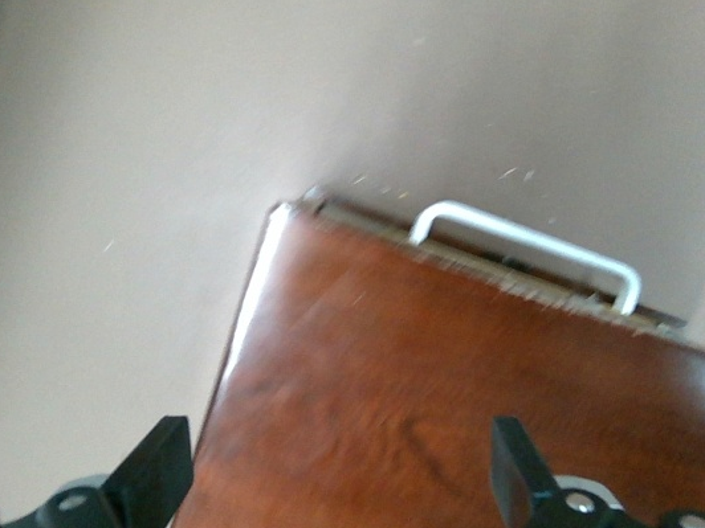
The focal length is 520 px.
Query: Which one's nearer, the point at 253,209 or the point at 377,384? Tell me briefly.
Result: Should be the point at 377,384.
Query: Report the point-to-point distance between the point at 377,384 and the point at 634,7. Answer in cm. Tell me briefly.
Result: About 44.1 cm apart.
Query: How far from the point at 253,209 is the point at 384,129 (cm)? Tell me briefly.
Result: Around 14.8 cm.
